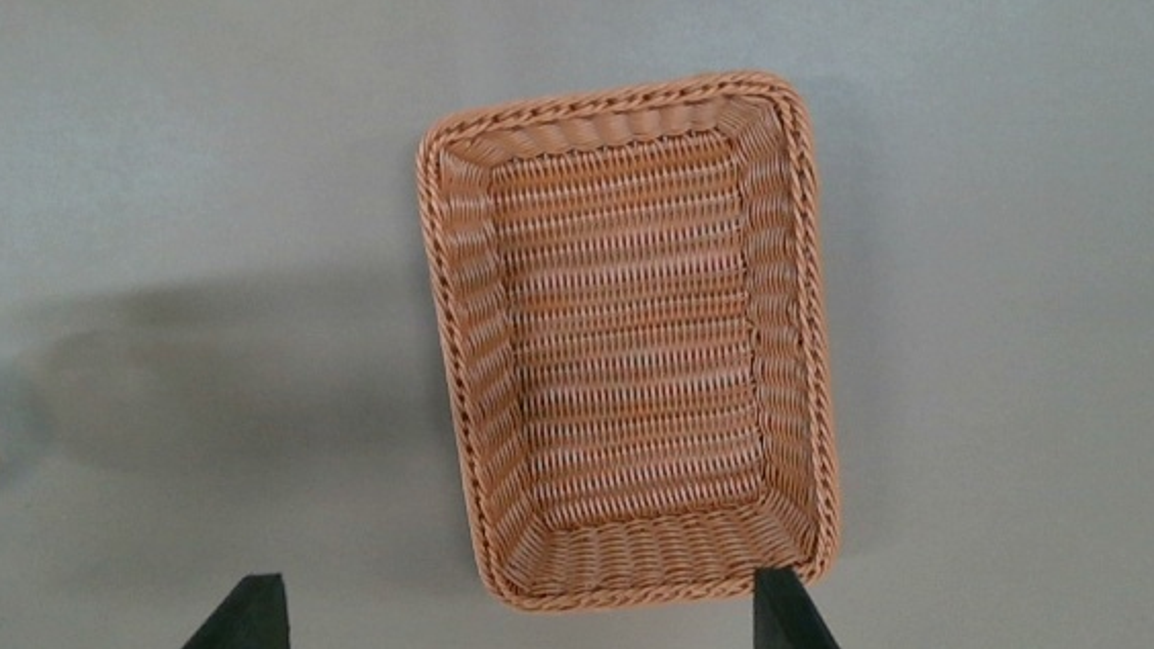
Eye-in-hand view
[request] I'm about to grab the basket near (625, 332). How wide is it? In cm, please. Leave out the unit.
[reply] 24.5
[request] How far off is the basket near (625, 332) from whoever took this picture? In cm, please. Leave out the unit.
[reply] 56.0
